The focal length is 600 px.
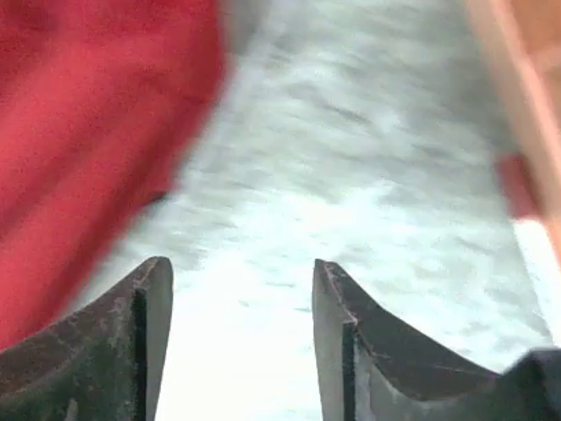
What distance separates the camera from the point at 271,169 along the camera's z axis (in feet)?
0.932

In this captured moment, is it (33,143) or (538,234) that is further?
(538,234)

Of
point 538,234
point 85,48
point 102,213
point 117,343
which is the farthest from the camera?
point 538,234

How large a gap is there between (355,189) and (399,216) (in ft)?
0.080

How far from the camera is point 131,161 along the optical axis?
8.85 inches

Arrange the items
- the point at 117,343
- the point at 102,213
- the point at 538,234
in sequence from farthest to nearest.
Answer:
the point at 538,234, the point at 102,213, the point at 117,343

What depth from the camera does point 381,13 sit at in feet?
0.901

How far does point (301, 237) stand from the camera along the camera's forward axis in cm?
28.6

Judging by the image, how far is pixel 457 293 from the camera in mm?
284

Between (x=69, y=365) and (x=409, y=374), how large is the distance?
4.7 cm

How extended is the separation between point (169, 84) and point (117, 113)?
0.069 feet

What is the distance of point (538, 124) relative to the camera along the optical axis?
0.780ft

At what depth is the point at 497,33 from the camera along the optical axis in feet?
0.801

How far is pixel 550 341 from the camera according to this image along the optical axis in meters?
0.284

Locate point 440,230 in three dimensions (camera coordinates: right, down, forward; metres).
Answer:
(0.075, 0.009, 0.282)

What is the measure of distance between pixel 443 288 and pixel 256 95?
12.7 centimetres

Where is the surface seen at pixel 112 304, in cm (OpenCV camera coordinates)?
(-3.2, 1.8, 11.3)

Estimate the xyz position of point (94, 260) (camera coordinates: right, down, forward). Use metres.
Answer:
(-0.080, 0.021, 0.253)

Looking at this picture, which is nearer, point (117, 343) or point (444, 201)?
point (117, 343)

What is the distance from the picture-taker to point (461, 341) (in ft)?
0.938

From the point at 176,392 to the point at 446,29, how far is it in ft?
0.710

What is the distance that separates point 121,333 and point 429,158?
0.663 feet

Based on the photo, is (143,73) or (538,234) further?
(538,234)
